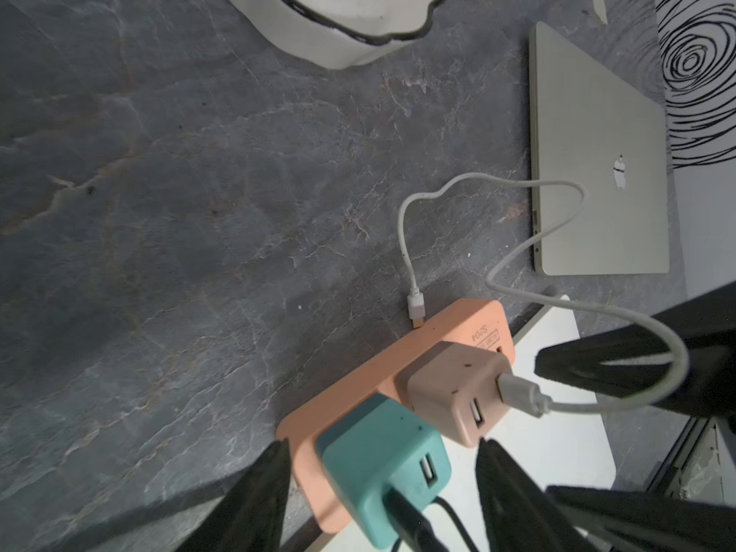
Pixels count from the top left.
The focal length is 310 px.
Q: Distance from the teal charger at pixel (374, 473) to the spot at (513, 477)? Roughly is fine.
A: 5 cm
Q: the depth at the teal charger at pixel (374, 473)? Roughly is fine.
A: 11 cm
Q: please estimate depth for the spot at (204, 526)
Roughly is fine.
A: 6 cm
